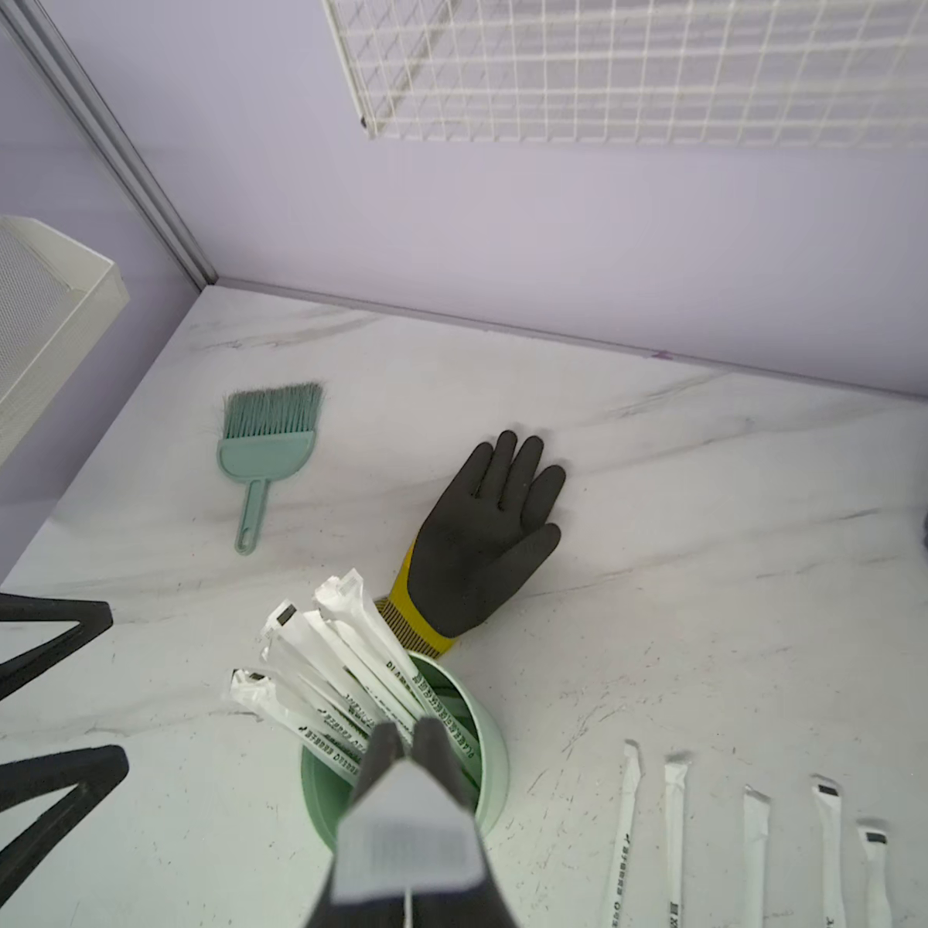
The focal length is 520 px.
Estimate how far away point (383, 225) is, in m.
0.576
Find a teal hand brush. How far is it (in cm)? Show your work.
Pixel: (265, 446)
Edge pixels: (244, 554), (277, 388)
Span in the image = sqrt((277 - 244)**2 + (554 - 388)**2) = 169 px
Actual span ~ 18.8 cm
Distance from the camera = focal length * actual span / span in the image = 520 * 18.8 / 169 = 57.8 cm
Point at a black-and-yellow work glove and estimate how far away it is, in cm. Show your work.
Pixel: (486, 536)
Edge pixels: (430, 513), (525, 581)
Span in the image = sqrt((525 - 430)**2 + (581 - 513)**2) = 117 px
Actual span ~ 10.5 cm
Distance from the camera = focal length * actual span / span in the image = 520 * 10.5 / 117 = 46.7 cm
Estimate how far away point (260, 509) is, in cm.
55.8
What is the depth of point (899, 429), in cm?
44.1
